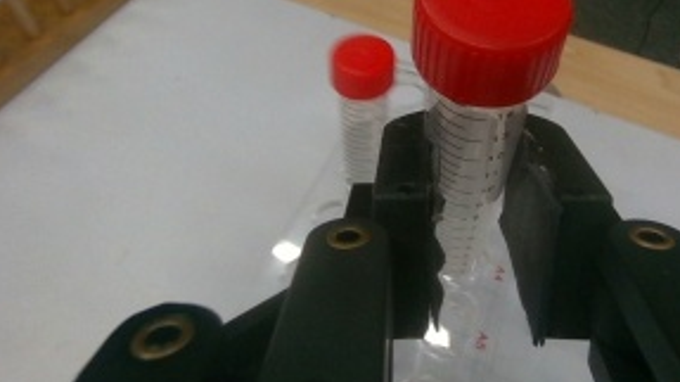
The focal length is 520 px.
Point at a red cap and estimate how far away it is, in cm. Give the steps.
Pixel: (361, 53)
Endpoints: (332, 67), (394, 67)
Apparent size = 394 - 332 = 62 px
Physical size ≈ 1.9 cm
Depth = focal length · physical size / apparent size = 520 · 1.9 / 62 = 15.9 cm
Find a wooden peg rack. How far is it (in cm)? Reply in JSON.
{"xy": [10, 41], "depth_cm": 32.9}
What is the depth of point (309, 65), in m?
0.349
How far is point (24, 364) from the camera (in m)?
0.214
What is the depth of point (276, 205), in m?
0.273
